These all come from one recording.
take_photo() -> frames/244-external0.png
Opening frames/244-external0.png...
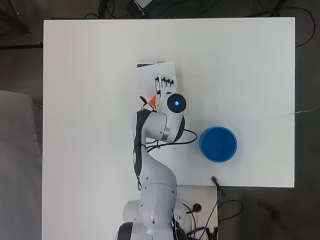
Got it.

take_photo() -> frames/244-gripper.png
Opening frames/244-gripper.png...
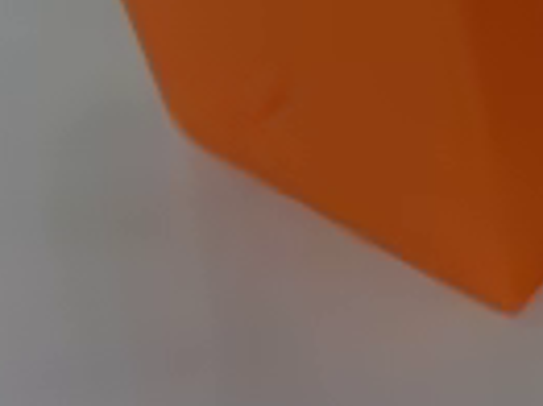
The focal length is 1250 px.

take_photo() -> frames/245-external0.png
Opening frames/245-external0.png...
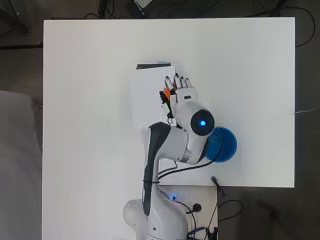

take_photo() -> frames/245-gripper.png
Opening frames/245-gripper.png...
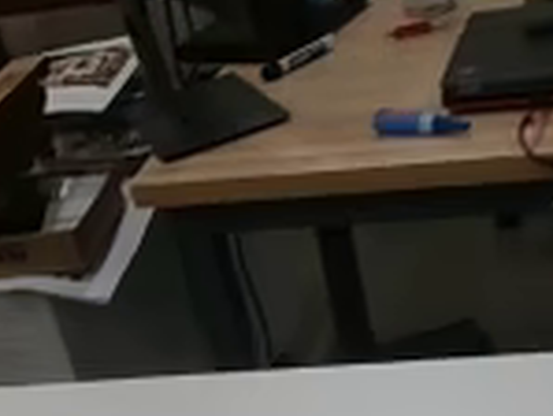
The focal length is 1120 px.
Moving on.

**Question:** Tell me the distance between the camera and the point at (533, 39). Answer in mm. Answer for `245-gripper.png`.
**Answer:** The point at (533, 39) has a depth from the camera of 1303mm.

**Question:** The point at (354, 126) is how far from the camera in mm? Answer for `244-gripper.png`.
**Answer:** The point at (354, 126) is at a depth of 248mm.

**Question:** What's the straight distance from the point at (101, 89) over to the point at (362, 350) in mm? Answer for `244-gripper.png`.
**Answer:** The direct distance between the point at (101, 89) and the point at (362, 350) works out to 115mm.

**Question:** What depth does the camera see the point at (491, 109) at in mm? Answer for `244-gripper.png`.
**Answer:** The distance between the camera and the point at (491, 109) comes out to 220mm.

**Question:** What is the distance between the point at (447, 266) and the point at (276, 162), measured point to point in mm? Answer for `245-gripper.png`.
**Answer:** The point at (447, 266) and the point at (276, 162) sit about 1239mm from each other.

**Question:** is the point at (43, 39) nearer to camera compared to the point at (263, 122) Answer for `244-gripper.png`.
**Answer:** no

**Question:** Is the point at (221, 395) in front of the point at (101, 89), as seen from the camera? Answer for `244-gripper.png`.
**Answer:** yes

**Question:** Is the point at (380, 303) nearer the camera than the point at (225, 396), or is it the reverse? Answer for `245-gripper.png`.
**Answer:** Of the point at (380, 303) and the point at (225, 396), the camera is closer to the point at (225, 396).

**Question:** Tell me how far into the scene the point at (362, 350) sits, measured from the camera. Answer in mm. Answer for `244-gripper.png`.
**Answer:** The distance from the camera to the point at (362, 350) is 252mm.

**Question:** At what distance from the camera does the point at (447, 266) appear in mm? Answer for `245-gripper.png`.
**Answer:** The range from the camera to the point at (447, 266) is 2414mm.

